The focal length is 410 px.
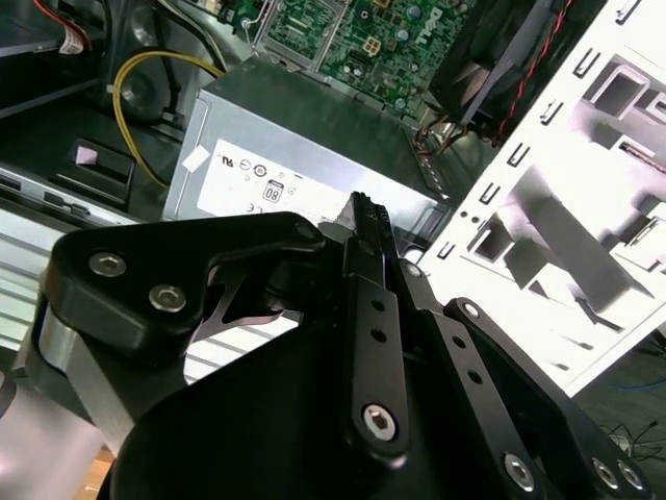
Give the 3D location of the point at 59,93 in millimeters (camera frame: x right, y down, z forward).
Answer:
(-191, -108, 285)

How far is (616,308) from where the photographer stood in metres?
0.269

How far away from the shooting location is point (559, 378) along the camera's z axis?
20.37 inches

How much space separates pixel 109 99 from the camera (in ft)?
1.112

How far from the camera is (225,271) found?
0.310 ft

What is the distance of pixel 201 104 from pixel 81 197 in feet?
0.280

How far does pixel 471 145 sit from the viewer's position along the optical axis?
0.259 meters

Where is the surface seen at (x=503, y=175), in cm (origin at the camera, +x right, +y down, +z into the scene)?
(8.1, -3.4, 19.5)

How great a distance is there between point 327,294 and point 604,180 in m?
0.364

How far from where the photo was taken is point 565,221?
352mm

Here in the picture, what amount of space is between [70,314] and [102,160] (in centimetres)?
17.8

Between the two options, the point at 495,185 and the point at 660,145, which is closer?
the point at 495,185

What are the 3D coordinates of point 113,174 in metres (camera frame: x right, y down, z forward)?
(-0.119, -0.040, 0.223)

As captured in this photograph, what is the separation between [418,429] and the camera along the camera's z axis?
7.4 cm

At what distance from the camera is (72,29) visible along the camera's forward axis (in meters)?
0.259

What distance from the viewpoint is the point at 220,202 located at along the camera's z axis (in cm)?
22.4

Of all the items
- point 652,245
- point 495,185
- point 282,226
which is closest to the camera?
point 282,226

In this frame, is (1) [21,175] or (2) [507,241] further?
(2) [507,241]

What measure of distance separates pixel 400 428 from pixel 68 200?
221 mm

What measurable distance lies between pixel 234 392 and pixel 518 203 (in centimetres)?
37.7

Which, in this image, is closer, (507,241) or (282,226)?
(282,226)

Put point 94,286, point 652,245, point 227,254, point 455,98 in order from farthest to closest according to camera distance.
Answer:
point 652,245
point 455,98
point 227,254
point 94,286
